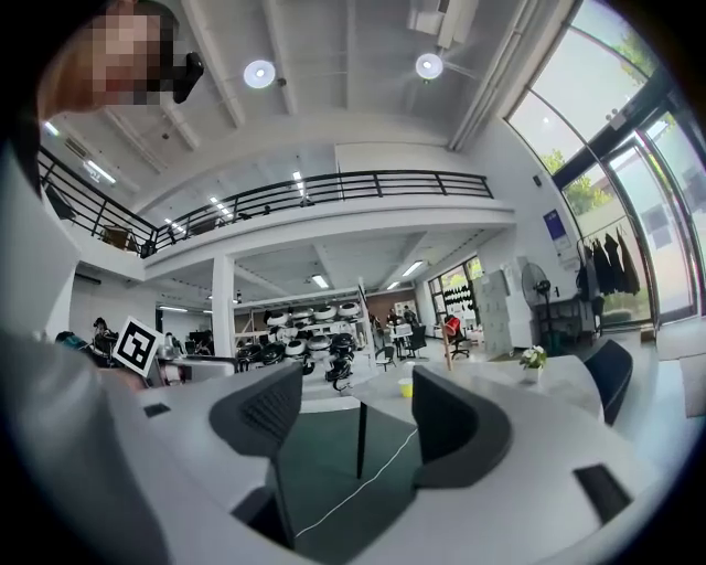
range offset the point at (x=202, y=274) behind the yellow cup at (x=407, y=390) - 2.20 m
range offset the point at (x=441, y=307) behind the point at (x=270, y=362) - 3.32 m
range offset the point at (x=374, y=267) behind the point at (x=378, y=245) - 1.33 m
range offset the point at (x=461, y=292) behind the point at (x=389, y=150) - 1.66 m
Distance (the point at (x=389, y=150), the yellow cup at (x=407, y=390)) - 4.35 m
distance from the point at (x=270, y=362) to the point at (x=441, y=307) - 5.20 m
